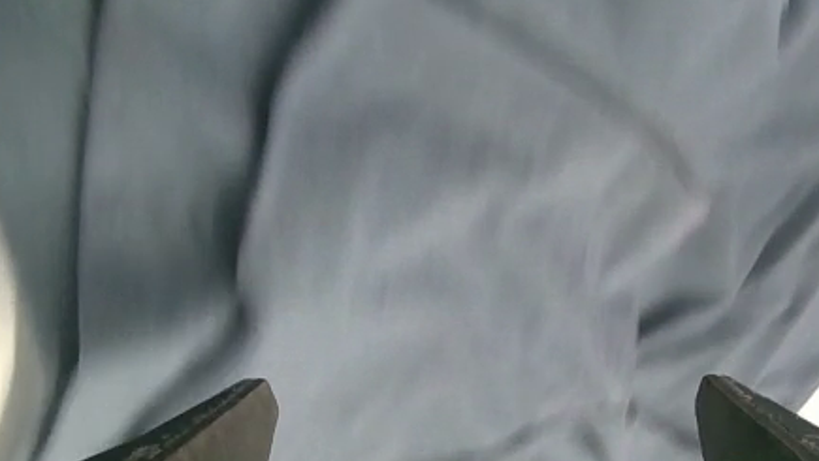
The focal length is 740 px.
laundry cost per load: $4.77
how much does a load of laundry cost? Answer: $4.77 per load
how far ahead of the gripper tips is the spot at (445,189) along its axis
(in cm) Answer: 6.9 centimetres
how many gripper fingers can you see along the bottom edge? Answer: two fingers
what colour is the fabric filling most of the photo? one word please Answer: grey
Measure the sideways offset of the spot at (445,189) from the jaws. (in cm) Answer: 0.9 centimetres left
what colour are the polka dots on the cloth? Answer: there are no polka dots, it's plain
